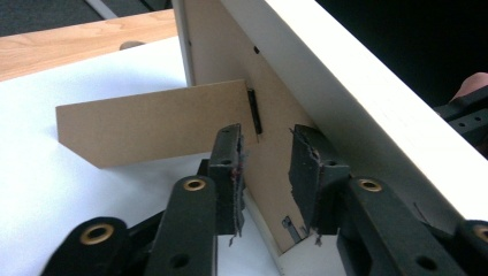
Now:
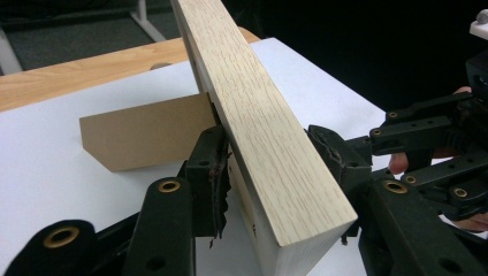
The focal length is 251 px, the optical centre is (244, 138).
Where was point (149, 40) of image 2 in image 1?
[93, 14]
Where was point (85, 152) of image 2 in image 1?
[62, 146]
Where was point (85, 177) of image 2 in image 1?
[68, 175]
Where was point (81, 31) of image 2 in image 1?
out of view
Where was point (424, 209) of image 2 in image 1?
on the gripper
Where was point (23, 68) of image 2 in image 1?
out of view
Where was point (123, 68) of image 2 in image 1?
[88, 46]
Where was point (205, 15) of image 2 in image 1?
out of view
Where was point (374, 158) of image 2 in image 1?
hidden
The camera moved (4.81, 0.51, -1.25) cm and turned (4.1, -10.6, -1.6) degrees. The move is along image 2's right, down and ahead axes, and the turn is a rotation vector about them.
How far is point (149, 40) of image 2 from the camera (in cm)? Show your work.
In image 1: (93, 14)
Lens distortion: small
Without the rotation = (93, 14) rotated by (-4.1, 10.6, 1.6) degrees = (157, 42)
Parallax in x = 157 - 149 = 8 px, too small to triangulate
Depth by eye ≈ 155.4 cm
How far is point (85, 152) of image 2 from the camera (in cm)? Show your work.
In image 1: (62, 146)
Lens distortion: small
Without the rotation = (62, 146) rotated by (-4.1, 10.6, 1.6) degrees = (124, 158)
Parallax in x = 124 - 85 = 39 px
Pixels from centre = 124 - 244 = -120 px
Depth = (focal length × move right - pixels from centre × move ahead) / parallax = (251 × 4.81 - (-120) × (-1.25)) / 39 = (1207.31 - 150) / 39 = 1057.31 / 39 = 27.1 cm
